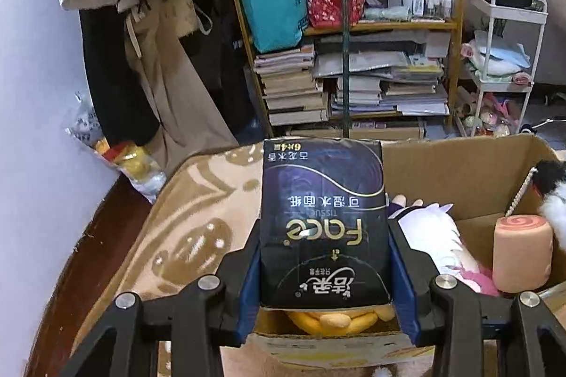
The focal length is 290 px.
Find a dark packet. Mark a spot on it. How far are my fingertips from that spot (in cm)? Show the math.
Where the fingertips would meet: pixel (326, 228), depth ≈ 13.1 cm
Dark packet: pixel (324, 228), depth ≈ 9.7 cm
Forward = object depth - fingertip depth = 9.7 - 13.1 = -3.4 cm
Right of the fingertips ≈ -0.1 cm
Down from the fingertips ≈ -0.9 cm
Straight-line distance = sqrt(forward^2 + right^2 + down^2) = sqrt((-3.4)^2 + (-0.1)^2 + (-0.9)^2) = 3.5 cm
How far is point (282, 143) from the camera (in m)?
0.110
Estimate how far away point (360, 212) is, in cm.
10.1
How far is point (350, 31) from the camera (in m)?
0.879
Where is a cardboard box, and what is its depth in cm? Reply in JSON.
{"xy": [478, 175], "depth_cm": 24.4}
